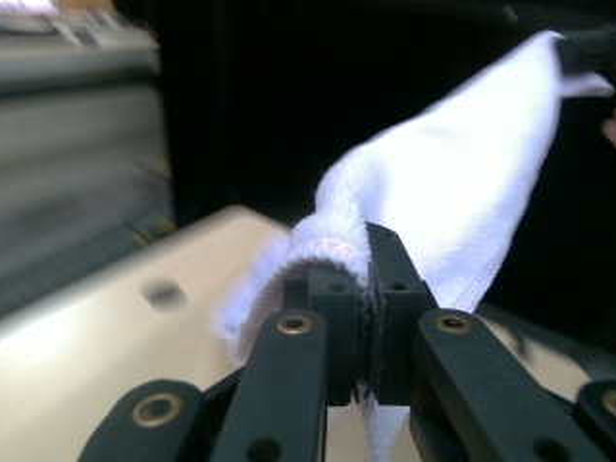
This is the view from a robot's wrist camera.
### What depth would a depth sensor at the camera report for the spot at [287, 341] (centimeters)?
6.7 cm

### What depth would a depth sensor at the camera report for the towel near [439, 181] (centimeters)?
17.2 cm

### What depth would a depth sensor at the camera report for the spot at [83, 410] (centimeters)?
41.4 cm

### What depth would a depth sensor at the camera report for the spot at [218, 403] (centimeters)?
6.4 cm

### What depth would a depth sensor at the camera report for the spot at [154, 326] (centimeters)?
52.0 cm

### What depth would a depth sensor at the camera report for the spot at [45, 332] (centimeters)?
49.0 cm

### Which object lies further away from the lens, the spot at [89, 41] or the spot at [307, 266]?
the spot at [89, 41]

